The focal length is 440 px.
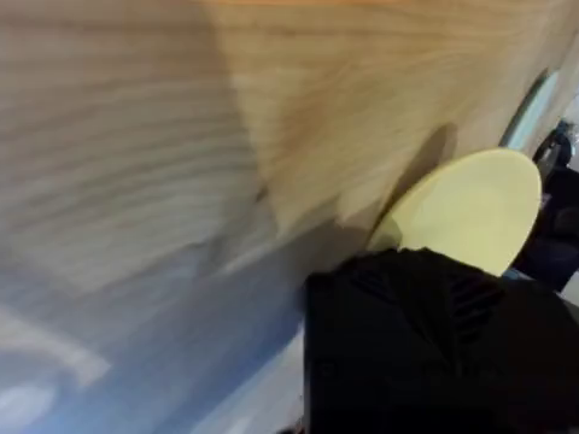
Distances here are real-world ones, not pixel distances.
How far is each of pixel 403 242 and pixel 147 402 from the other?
13.4cm

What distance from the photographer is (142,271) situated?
3.22 inches

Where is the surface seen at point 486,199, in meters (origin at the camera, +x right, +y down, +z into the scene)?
(0.095, -0.008, 0.211)

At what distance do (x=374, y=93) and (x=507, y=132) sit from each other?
1.015 ft

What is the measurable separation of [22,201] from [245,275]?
0.218 ft

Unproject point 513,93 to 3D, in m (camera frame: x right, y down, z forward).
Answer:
(0.165, -0.091, 0.323)

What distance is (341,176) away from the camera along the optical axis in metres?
0.136

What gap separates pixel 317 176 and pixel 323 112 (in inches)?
0.81

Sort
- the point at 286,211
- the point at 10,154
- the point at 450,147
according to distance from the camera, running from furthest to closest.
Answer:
the point at 450,147
the point at 286,211
the point at 10,154

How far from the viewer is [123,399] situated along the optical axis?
0.097 metres

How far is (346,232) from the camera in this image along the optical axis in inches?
6.57

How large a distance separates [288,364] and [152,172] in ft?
0.461

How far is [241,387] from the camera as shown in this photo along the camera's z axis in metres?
0.156

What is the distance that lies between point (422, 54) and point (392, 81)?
19mm

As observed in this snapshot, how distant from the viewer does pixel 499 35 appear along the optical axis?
8.26 inches

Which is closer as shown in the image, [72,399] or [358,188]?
[72,399]

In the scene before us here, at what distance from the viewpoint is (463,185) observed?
0.659 feet

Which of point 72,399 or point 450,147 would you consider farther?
point 450,147

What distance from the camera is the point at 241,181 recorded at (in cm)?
9.4

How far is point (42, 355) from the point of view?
7.1cm

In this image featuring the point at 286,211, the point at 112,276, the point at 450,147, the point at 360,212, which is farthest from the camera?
the point at 450,147

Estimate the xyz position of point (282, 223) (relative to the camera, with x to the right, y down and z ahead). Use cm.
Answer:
(-0.2, 0.2, 11.9)
